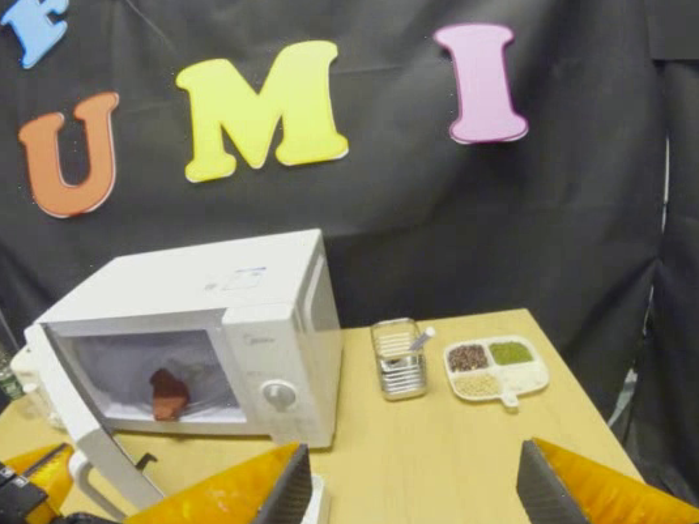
The 3D distance between the surface at column 693, row 178 and the surface at column 218, row 391 comes to 1.068 m.
Seen from the camera, the surface at column 218, row 391 lies at a depth of 0.640 m.
From where the picture was taken, the surface at column 409, row 282 is about 0.937 m away.
The surface at column 693, row 178 sits 0.667 m from the camera.
Of the two, the surface at column 310, row 207 and the surface at column 629, row 506, the one nearest the camera is the surface at column 629, row 506.
The surface at column 629, row 506 and the surface at column 452, row 242 sit about 0.846 m from each other.
